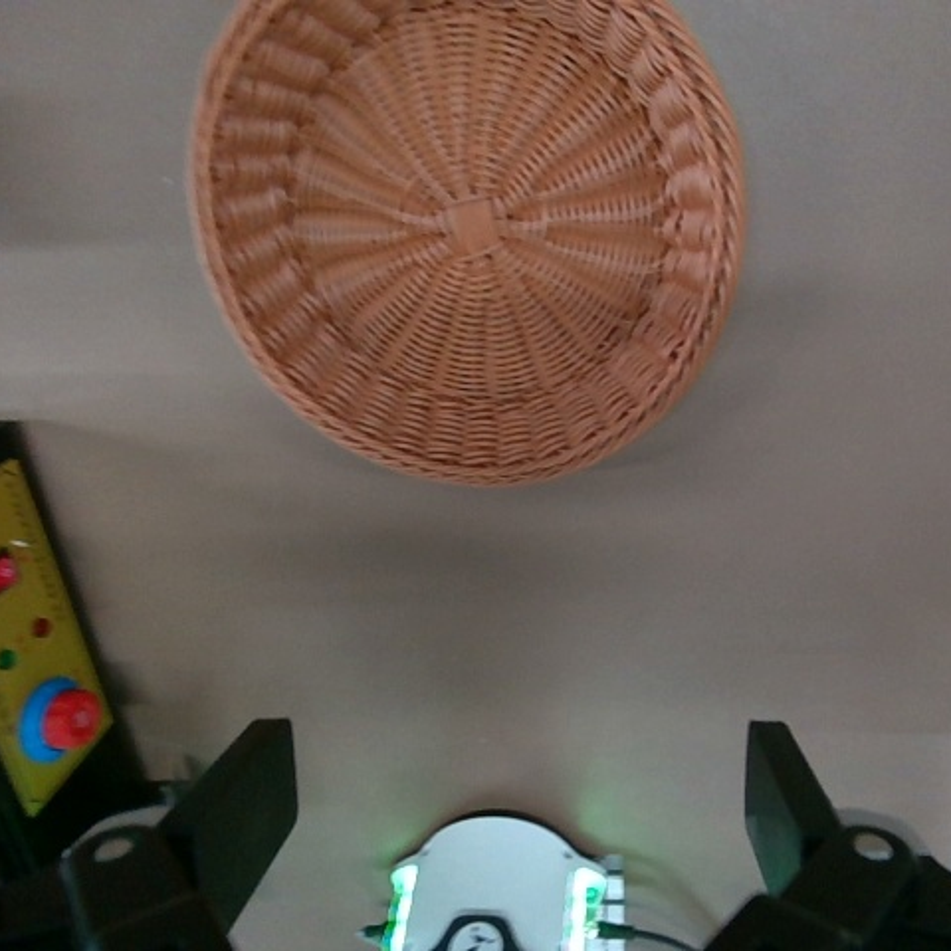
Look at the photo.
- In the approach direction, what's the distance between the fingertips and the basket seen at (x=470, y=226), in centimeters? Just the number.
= 30.9
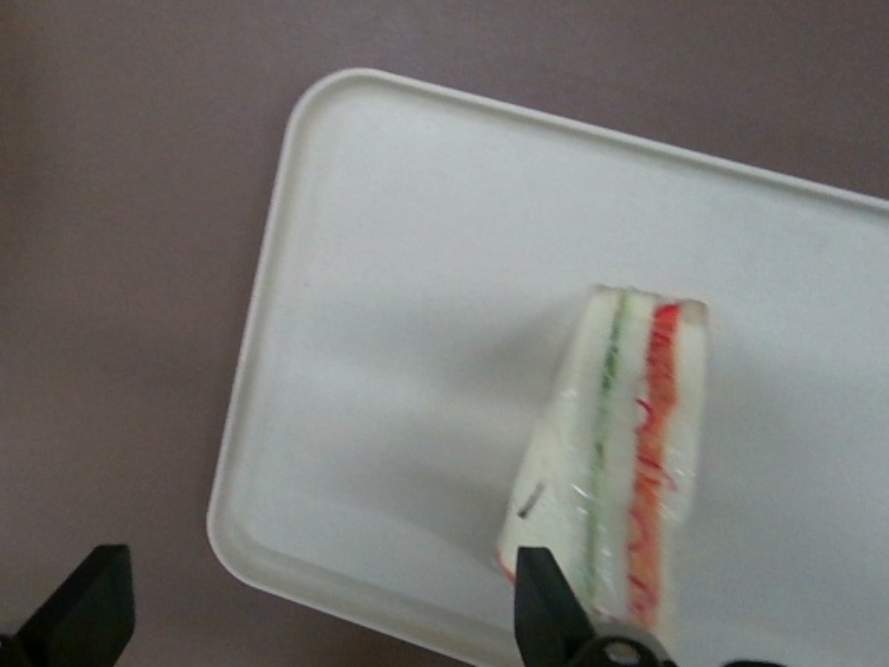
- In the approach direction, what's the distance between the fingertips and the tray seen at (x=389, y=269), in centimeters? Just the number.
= 15.7
